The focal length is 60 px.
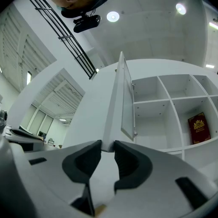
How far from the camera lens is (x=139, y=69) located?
1190 millimetres

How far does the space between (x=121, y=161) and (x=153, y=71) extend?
1.463 m

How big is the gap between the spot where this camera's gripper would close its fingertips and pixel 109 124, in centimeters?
2.8

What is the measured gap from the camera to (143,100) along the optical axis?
71.1 centimetres

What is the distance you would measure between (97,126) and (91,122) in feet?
0.491

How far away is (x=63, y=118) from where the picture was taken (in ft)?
14.963

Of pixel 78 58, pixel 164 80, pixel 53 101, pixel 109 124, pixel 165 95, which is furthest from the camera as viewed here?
pixel 53 101

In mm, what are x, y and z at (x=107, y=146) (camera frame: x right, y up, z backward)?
(-2, -62, -98)

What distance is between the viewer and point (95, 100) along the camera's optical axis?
1.174 metres

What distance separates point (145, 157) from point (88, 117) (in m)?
1.036

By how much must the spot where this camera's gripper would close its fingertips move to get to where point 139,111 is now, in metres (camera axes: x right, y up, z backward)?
(0.276, 0.032, -0.420)

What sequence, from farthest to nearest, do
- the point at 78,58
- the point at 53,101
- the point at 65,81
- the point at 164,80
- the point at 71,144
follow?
the point at 53,101, the point at 78,58, the point at 65,81, the point at 71,144, the point at 164,80

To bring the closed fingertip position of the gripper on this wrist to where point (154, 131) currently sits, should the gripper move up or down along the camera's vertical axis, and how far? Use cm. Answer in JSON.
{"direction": "down", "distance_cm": 14.9}

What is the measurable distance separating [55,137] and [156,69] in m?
8.122

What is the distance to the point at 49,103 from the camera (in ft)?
9.779

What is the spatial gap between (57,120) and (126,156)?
7615 millimetres

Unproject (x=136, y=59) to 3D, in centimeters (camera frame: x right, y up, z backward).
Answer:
(83.8, 148.7, -158.5)

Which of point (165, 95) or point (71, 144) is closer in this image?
point (165, 95)

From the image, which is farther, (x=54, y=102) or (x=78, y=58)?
(x=54, y=102)

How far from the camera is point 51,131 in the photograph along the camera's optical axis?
4747 millimetres

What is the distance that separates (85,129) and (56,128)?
22.112 feet

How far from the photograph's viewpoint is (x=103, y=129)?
29.94 inches

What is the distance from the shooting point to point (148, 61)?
1.265 m

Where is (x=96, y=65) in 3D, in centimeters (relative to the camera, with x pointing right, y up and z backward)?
(-74.8, 275.6, -351.5)

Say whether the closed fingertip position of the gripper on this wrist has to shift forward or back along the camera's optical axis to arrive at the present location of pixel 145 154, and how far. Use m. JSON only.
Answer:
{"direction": "back", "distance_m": 0.051}

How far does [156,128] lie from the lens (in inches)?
19.28
